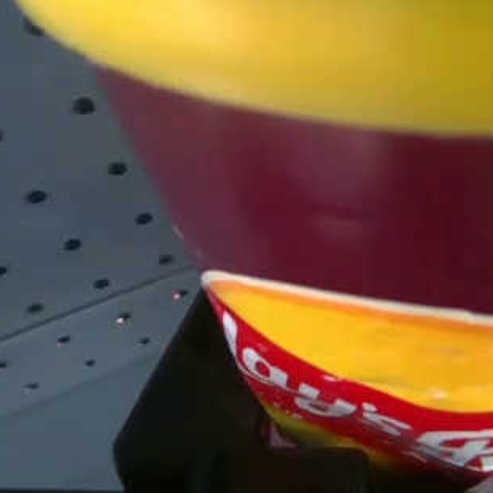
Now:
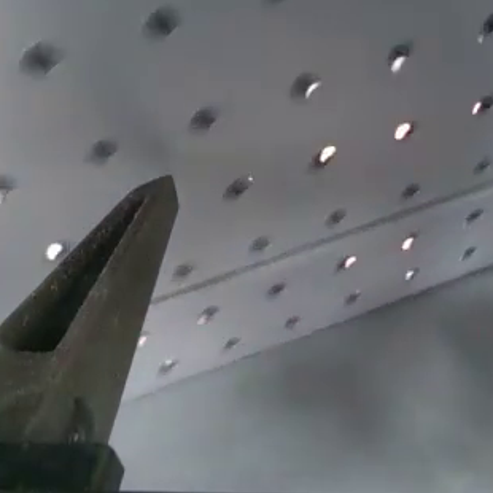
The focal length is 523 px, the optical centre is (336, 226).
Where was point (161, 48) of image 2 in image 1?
out of view
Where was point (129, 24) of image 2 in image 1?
out of view
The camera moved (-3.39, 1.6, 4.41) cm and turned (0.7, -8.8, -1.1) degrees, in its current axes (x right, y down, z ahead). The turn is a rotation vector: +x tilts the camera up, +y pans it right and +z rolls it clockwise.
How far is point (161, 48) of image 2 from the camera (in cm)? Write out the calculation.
Match in image 1: out of view, so can't triangulate
Depth ≈ 10.6 cm
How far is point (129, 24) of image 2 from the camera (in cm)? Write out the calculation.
Match in image 1: out of view, so can't triangulate
Depth ≈ 10.0 cm
